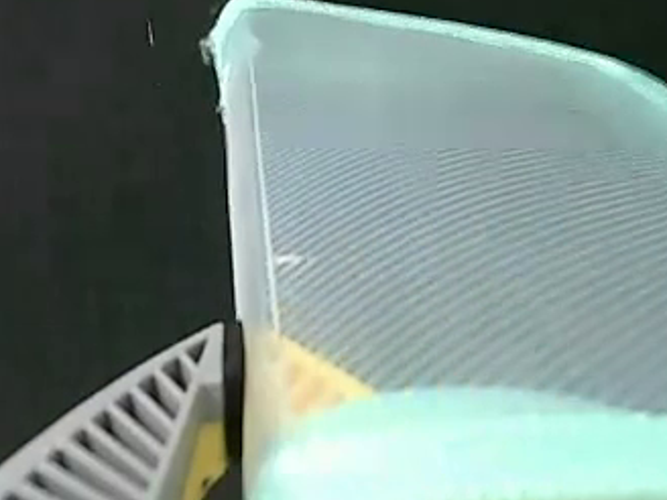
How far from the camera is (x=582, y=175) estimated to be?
0.208 m

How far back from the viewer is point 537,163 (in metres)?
0.208

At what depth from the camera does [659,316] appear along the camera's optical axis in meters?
0.179

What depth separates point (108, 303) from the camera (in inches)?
11.42

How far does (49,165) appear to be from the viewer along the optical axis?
0.299 m

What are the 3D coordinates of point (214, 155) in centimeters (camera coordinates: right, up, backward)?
(-3.9, 3.1, -29.7)

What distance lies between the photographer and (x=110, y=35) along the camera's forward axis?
30.4 centimetres

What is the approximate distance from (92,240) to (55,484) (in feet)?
0.681

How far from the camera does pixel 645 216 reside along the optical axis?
0.656 ft

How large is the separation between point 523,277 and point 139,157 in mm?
158

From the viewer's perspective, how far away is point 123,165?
29.7 centimetres

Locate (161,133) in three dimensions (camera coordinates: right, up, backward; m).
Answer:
(-0.056, 0.038, -0.299)

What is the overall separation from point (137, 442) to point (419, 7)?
22.9cm

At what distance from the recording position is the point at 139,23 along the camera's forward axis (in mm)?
304

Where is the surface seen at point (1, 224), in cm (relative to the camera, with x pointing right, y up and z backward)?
(-10.8, 0.8, -29.6)
